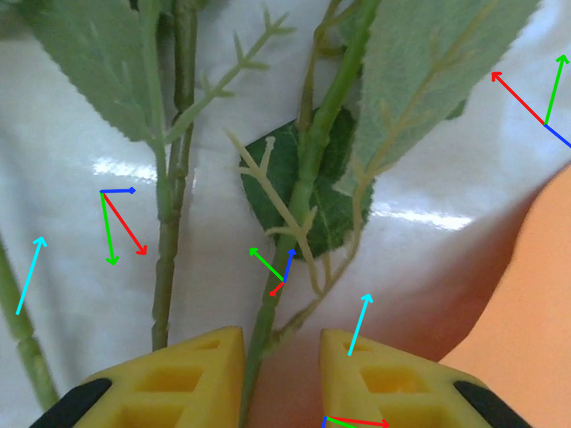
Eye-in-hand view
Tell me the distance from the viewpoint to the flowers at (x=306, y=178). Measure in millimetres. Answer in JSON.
{"result_mm": 91}
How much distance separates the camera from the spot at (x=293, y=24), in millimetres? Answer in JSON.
{"result_mm": 87}
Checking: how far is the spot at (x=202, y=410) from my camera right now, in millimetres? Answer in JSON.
{"result_mm": 56}
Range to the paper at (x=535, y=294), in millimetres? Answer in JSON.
{"result_mm": 113}
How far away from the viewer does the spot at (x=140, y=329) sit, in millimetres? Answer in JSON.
{"result_mm": 102}
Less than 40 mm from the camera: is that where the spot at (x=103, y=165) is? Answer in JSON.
{"result": false}
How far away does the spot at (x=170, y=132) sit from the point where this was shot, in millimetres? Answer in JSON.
{"result_mm": 88}
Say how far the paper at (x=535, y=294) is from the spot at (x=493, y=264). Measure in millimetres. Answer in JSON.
{"result_mm": 20}
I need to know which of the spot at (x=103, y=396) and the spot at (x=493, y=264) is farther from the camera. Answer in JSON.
{"result": "spot at (x=493, y=264)"}
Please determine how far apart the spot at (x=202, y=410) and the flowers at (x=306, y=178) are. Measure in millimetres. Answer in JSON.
{"result_mm": 57}
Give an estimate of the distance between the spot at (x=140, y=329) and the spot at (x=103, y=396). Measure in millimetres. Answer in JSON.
{"result_mm": 44}
